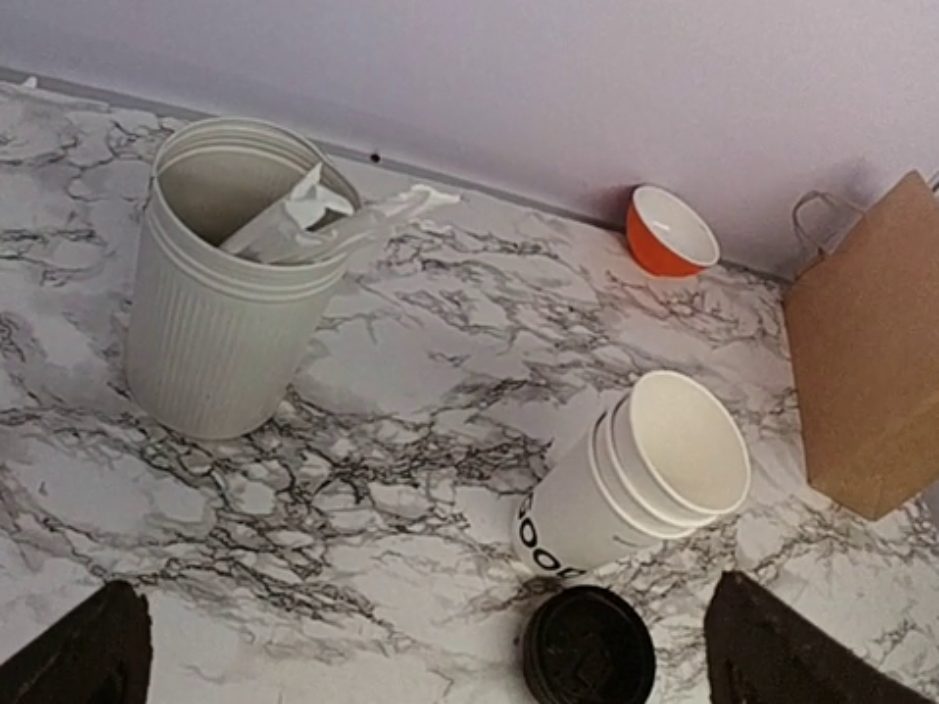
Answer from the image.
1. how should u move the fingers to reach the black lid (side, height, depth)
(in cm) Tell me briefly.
You'd move 10.2 cm right, 26.9 cm down and 16.0 cm forward.
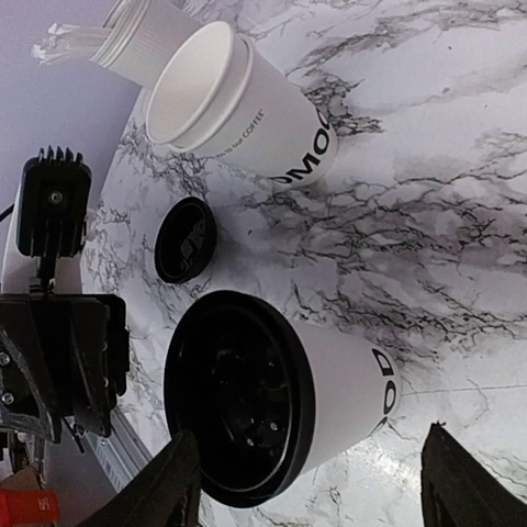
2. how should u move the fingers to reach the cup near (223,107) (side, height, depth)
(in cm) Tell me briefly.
You'd move 4.6 cm left, 7.8 cm up and 15.2 cm forward.
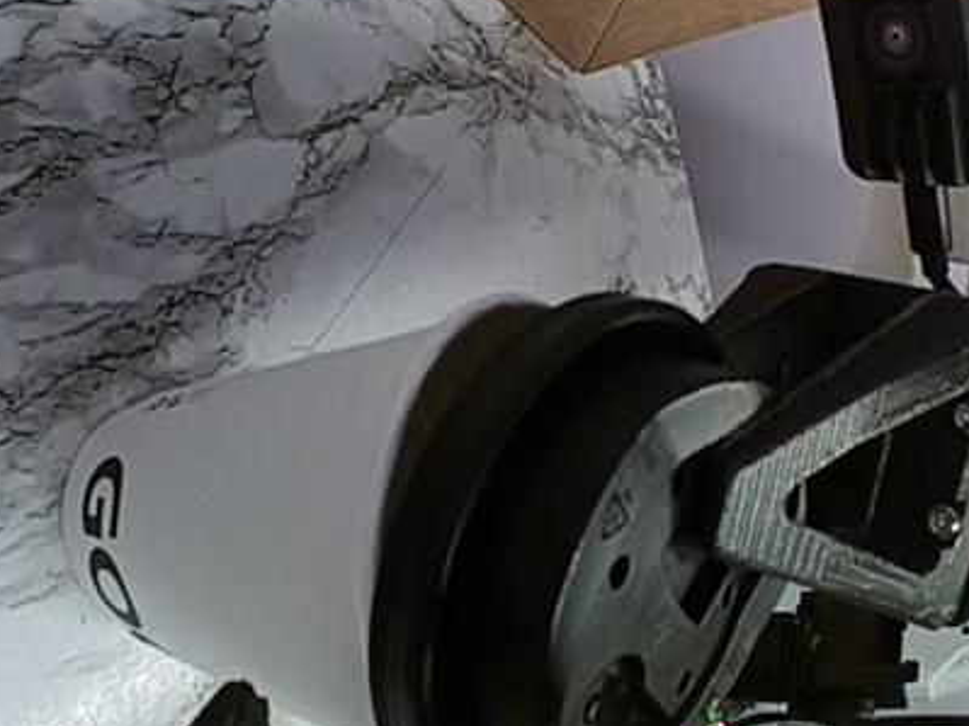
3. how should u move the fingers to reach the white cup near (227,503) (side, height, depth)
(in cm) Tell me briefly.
You'd move 3.2 cm left, 0.4 cm up and 3.7 cm forward.
